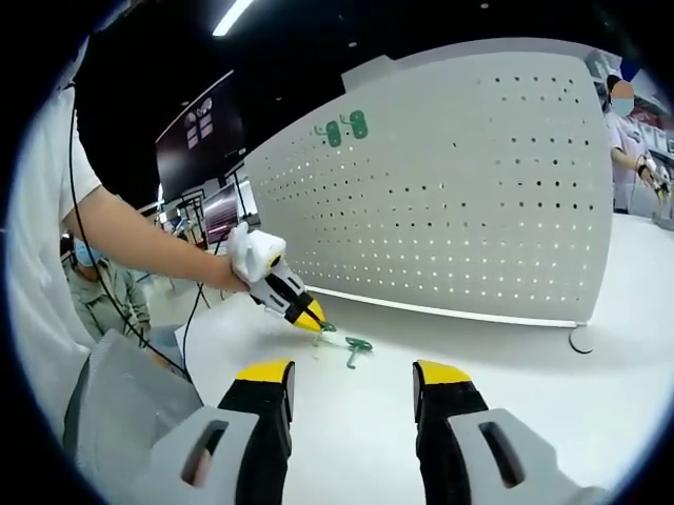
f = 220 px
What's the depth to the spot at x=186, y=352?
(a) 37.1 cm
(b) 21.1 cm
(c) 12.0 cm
(a) 37.1 cm
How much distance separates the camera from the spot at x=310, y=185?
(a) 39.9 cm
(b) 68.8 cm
(a) 39.9 cm
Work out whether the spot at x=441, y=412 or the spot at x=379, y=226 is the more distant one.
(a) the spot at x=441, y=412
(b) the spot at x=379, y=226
(b) the spot at x=379, y=226
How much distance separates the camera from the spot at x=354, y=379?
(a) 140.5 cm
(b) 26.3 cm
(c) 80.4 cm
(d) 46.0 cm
(b) 26.3 cm
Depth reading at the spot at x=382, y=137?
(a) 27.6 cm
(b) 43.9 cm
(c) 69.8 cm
(a) 27.6 cm
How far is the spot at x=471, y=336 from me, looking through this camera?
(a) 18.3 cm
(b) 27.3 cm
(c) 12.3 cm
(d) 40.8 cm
(b) 27.3 cm
